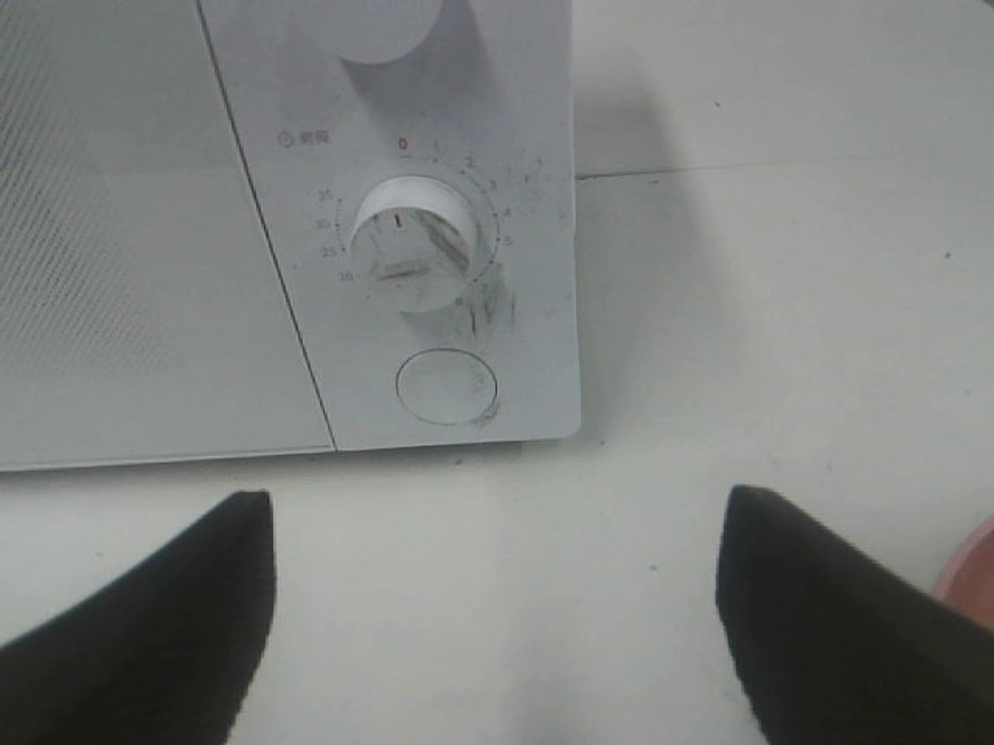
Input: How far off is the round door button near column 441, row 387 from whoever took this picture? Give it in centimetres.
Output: About 27.2 cm from the camera.
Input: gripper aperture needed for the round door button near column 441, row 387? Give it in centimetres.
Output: 3.5 cm, roughly.
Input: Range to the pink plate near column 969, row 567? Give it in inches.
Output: Its depth is about 8.7 in.
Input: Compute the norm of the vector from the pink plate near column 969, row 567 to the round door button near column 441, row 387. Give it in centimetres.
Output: About 16.7 cm, straight-line.
